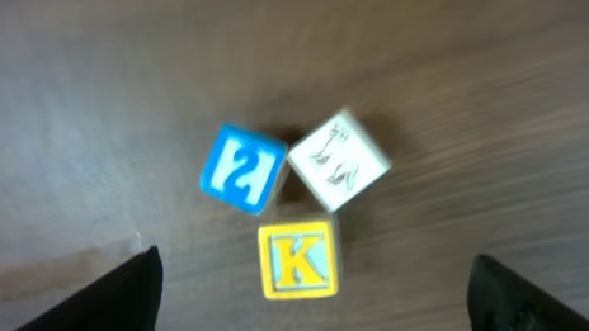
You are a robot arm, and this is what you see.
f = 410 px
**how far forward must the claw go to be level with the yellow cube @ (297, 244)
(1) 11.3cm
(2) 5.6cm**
2

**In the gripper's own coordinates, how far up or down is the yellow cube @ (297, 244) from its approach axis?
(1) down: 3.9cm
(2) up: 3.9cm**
1

